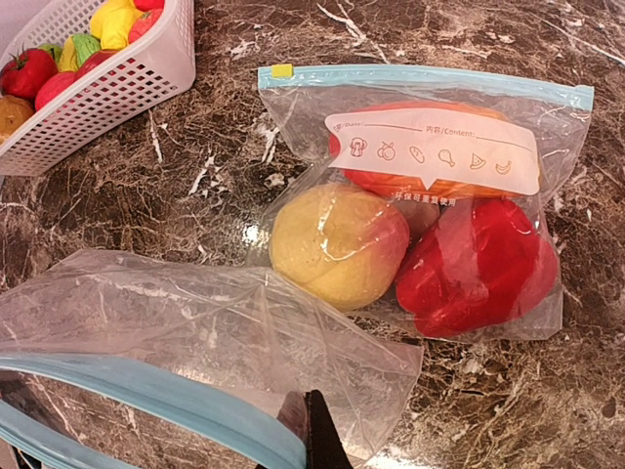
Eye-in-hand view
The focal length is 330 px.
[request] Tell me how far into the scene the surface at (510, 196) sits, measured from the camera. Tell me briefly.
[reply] 0.135 m or so.
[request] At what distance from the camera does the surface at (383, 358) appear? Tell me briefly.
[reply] The surface at (383, 358) sits about 0.212 m away.
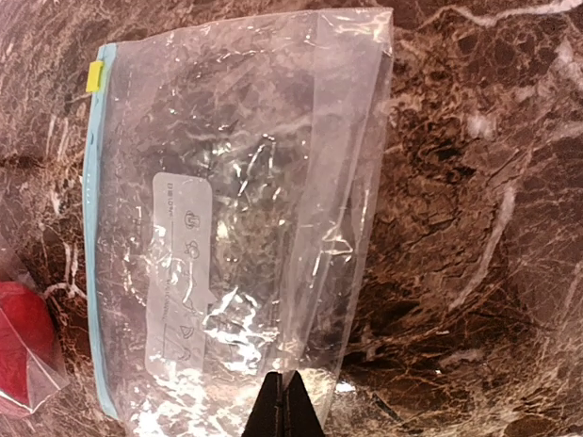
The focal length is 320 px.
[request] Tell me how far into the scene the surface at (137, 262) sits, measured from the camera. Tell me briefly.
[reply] 0.126 m or so.
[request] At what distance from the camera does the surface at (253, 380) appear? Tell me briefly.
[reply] The surface at (253, 380) sits about 0.113 m away.
